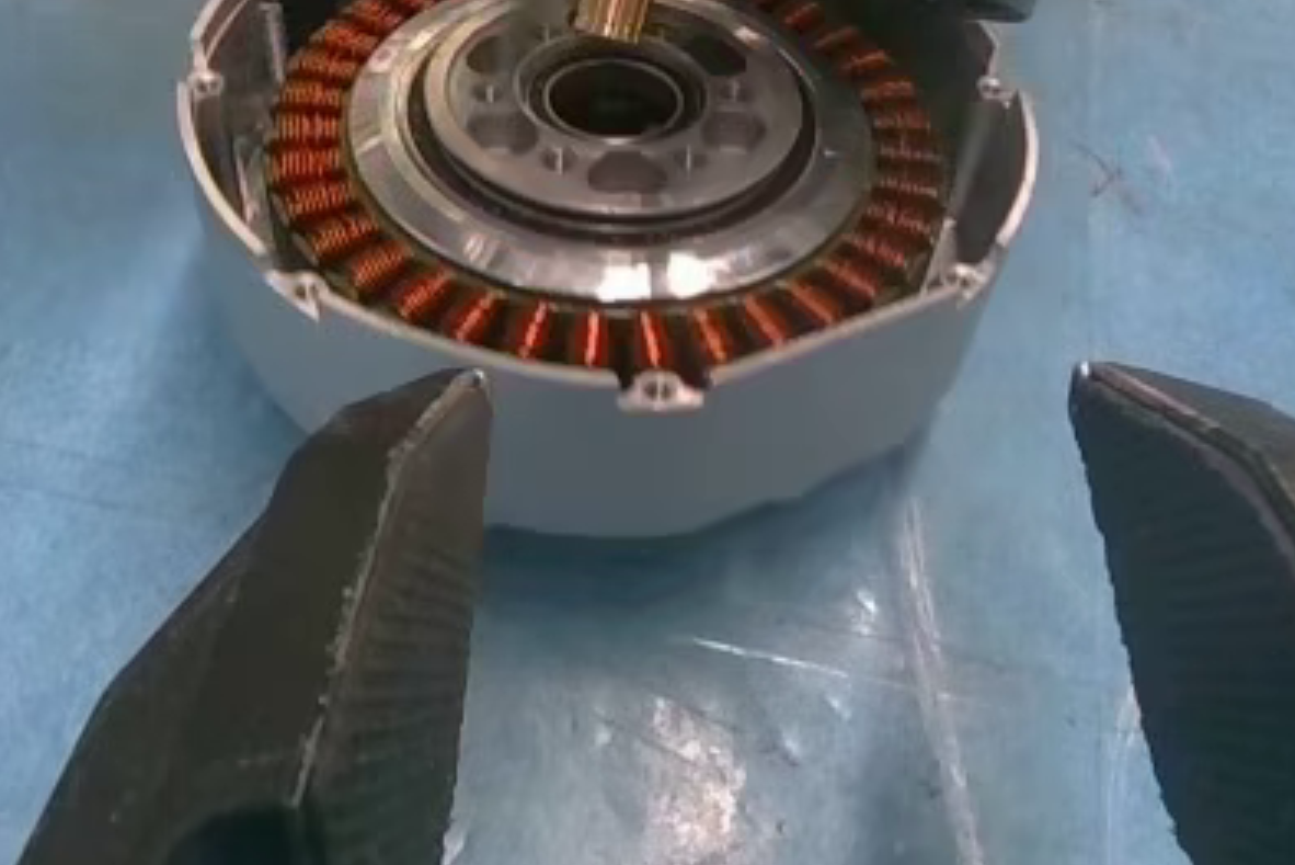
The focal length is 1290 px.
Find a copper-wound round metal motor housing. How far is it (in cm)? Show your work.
Location: (711, 251)
Edge pixels: (183, 135), (971, 329)
Apparent size = √((971 - 183)² + (329 - 135)²) = 812 px
Actual size ≈ 8.6 cm
Distance = focal length · actual size / apparent size = 1290 · 8.6 / 812 = 13.7 cm
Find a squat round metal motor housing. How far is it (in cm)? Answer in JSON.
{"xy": [609, 452], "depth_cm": 12.6}
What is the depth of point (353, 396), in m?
0.129
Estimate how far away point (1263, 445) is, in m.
0.078
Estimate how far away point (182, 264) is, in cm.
16.0
